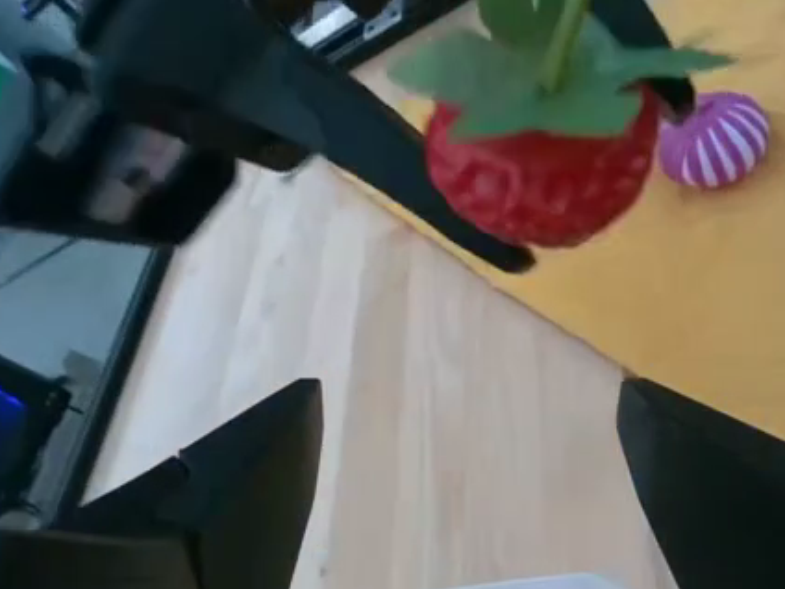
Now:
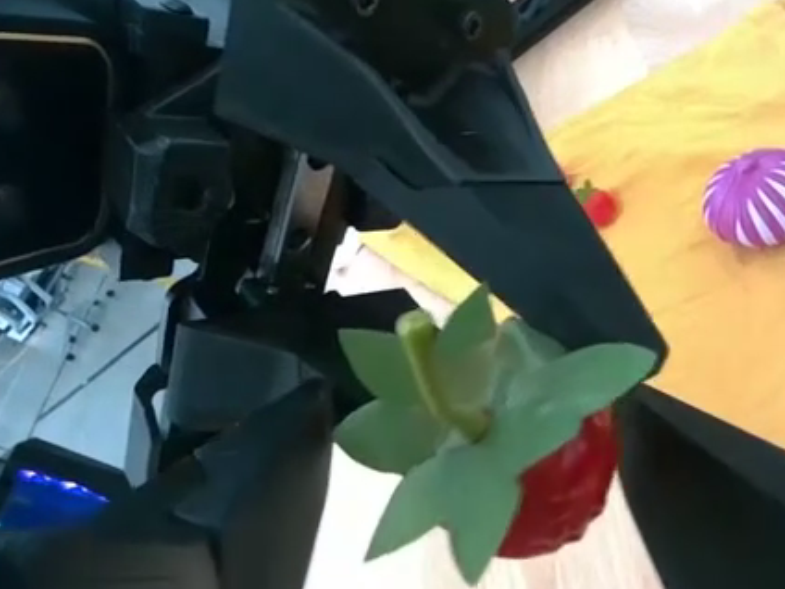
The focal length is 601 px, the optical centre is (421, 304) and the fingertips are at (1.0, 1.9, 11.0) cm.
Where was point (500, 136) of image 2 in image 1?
out of view
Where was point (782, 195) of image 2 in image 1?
[729, 136]
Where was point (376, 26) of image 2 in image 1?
out of view
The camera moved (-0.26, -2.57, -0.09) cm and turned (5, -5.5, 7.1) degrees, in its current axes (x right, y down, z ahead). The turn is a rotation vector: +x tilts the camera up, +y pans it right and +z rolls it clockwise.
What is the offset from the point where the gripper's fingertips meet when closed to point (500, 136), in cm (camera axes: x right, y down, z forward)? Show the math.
Match in image 1: out of view, so can't triangulate
Depth by eye ≈ 10.4 cm
Right of the camera = (x - centre x) × depth / focal length = (500 - 421) × 10.4 / 601 = 1.4 cm
Down from the camera = (y - centre y) × depth / focal length = (136 - 304) × 10.4 / 601 = -2.9 cm
From the fingertips = (right, down, depth) - fingertips = (1.4, -2.9, 10.4) - (1.0, 1.9, 11.0) = (0.4, -4.8, -0.6) cm
Would closing now pinch that exact spot? no
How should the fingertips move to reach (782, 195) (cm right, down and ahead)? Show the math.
Match in image 1: (729, 136)
Lens distortion: small
With the camera's turn undone = (729, 136) rotated by (-5, 5.5, -7.1) degrees = (776, 143)
Shift in y = 143 - 195 = -52 px
Pixels from centre = 143 - 304 = -161 px
Depth = (focal length × move down - pixels from centre × move ahead) / shift = (601 × (-2.57) - (-161) × (-0.09)) / (-52) = (-1544.57 - 14.49) / (-52) = -1559.06 / (-52) = 30.0 cm
Right of the camera ≈ 18.2 cm
Down from the camera ≈ -5.5 cm
From the fingertips = (right, down, depth) - fingertips = (18.2, -5.5, 30.0) - (1.0, 1.9, 11.0) = (17.2, -7.4, 19.0) cm
Would closing now pinch that exact spot? no
